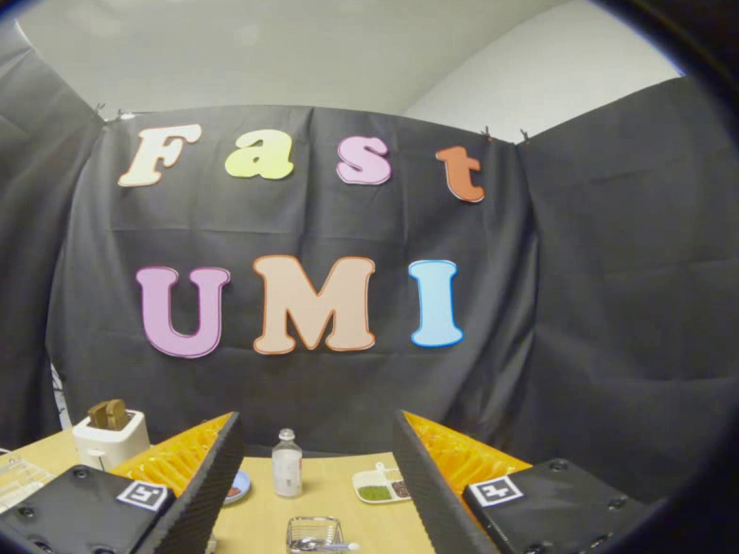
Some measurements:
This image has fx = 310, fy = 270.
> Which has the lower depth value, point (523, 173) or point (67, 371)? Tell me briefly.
Point (67, 371), I think.
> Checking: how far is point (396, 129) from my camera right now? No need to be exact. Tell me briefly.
About 43 inches.
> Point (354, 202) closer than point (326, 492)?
no
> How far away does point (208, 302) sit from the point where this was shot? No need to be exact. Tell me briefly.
31 inches.
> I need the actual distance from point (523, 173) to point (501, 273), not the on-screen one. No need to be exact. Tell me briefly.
Looks like 23 inches.
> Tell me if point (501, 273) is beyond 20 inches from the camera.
yes
